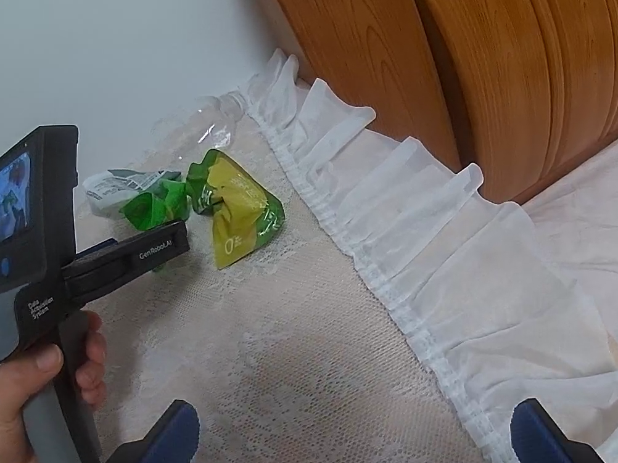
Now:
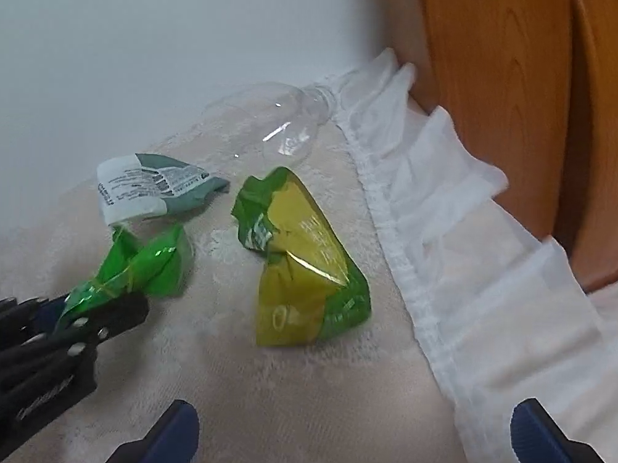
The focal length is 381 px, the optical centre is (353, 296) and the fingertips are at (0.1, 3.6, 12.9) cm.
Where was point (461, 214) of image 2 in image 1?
[341, 143]
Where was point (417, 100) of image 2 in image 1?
[306, 80]
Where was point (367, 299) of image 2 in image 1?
[281, 209]
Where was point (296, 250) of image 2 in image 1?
[229, 196]
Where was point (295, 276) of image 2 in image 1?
[233, 214]
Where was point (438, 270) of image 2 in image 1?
[332, 184]
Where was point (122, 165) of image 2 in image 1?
[100, 177]
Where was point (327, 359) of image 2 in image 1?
[264, 260]
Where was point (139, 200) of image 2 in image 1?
[118, 193]
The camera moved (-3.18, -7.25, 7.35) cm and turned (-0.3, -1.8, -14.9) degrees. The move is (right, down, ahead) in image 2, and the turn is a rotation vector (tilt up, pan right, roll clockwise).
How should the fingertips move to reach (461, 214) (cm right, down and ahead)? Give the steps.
Match in image 1: (341, 143)
Lens distortion: too large to triangulate
Estimated depth ≈ 21.4 cm
Right of the camera ≈ 6.4 cm
Down from the camera ≈ -4.9 cm
Offset = (right, down, depth) - fingertips = (6.4, -4.9, 21.4) - (0.1, 3.6, 12.9) = (6.3, -8.5, 8.5) cm
Would closing now pinch that exact spot? no
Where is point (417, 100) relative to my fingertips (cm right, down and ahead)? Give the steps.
Match in image 1: (306, 80)
Lens distortion: too large to triangulate
Estimated depth ≈ 27.2 cm
Right of the camera ≈ 5.1 cm
Down from the camera ≈ -15.6 cm
Offset = (right, down, depth) - fingertips = (5.1, -15.6, 27.2) - (0.1, 3.6, 12.9) = (5.0, -19.2, 14.3) cm
Would closing now pinch that exact spot? no
